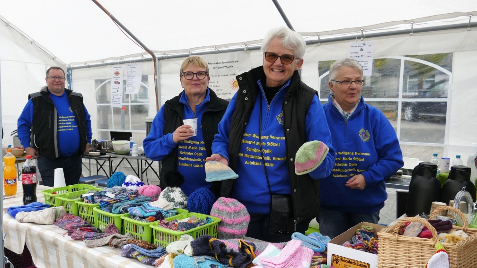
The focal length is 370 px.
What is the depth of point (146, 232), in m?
1.652
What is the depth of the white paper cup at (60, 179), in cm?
237.7
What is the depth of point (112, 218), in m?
1.808
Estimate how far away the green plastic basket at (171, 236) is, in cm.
154.5
